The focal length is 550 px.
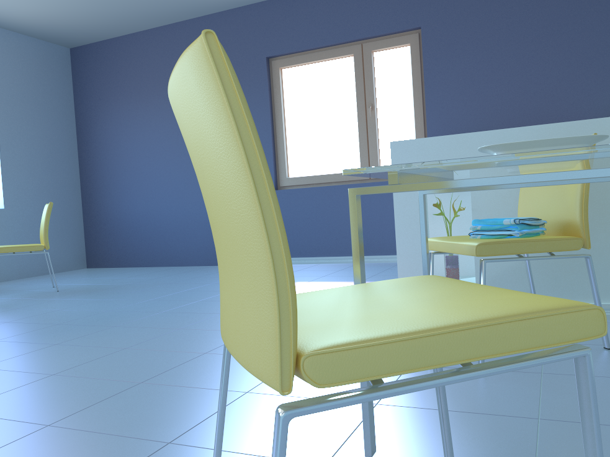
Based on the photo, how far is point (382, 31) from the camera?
4731mm

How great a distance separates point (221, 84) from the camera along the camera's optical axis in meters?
0.54

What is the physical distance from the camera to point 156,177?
5.82 meters

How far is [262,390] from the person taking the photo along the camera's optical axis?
1.60 meters

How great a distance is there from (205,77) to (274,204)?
148mm

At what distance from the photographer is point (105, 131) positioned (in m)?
6.07

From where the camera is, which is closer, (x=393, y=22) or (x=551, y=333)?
(x=551, y=333)

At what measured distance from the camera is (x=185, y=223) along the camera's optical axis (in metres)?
5.70

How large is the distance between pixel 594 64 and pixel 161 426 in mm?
4077

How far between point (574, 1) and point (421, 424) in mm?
3970

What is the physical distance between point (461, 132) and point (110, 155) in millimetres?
3757

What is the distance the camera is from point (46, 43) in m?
5.92

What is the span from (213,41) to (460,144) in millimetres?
2010

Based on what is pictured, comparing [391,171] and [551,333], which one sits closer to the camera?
[551,333]

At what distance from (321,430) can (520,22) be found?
3992 mm

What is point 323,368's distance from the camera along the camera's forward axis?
57cm

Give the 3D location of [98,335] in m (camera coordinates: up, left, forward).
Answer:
(-0.49, 0.95, 2.53)

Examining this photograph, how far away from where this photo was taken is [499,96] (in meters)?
4.37

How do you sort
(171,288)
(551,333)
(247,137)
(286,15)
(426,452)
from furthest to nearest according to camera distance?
(286,15)
(171,288)
(426,452)
(551,333)
(247,137)

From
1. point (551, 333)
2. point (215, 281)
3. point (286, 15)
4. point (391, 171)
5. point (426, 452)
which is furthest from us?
point (286, 15)

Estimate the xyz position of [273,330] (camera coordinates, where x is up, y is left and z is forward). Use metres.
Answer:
(-0.10, 0.03, 0.57)

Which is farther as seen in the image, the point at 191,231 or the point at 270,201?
the point at 191,231

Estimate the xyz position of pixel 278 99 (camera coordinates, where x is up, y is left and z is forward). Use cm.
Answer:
(123, 25, 523)
